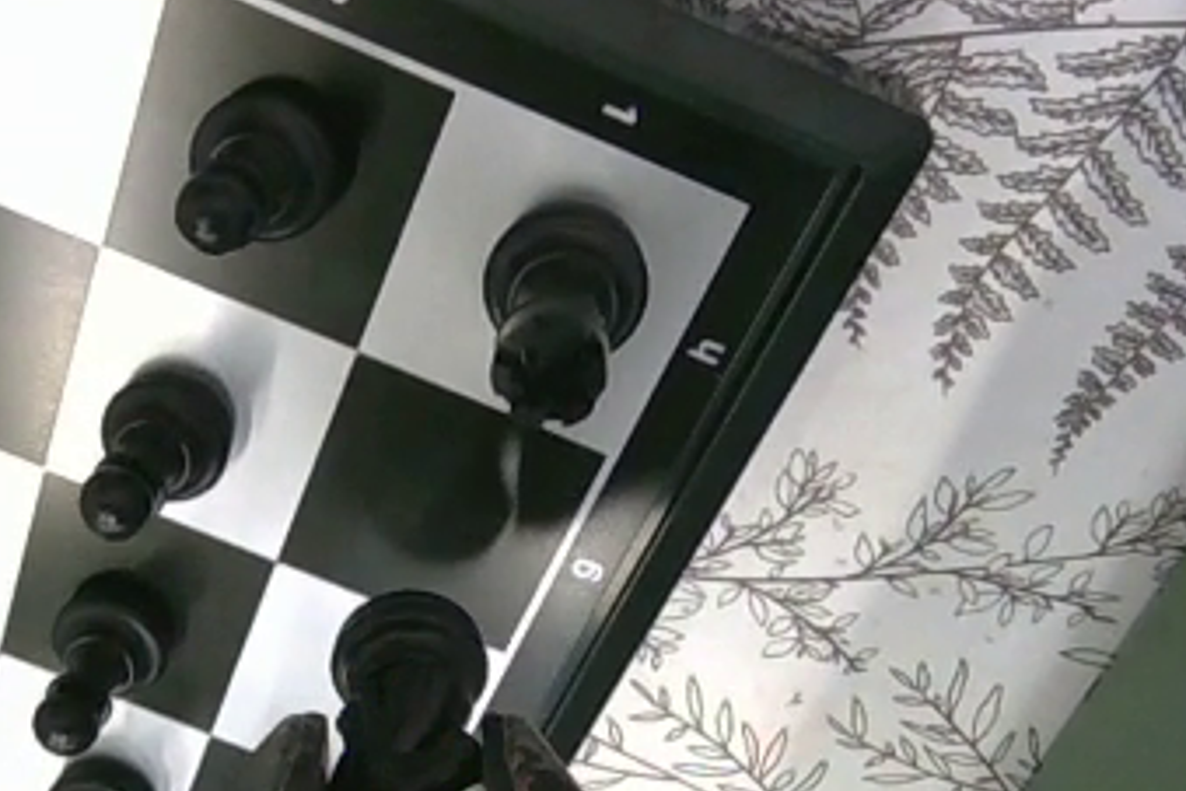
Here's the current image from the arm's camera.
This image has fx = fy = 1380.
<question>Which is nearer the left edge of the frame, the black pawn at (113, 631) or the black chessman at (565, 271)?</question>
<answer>the black pawn</answer>
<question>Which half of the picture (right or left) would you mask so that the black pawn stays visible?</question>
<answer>right</answer>
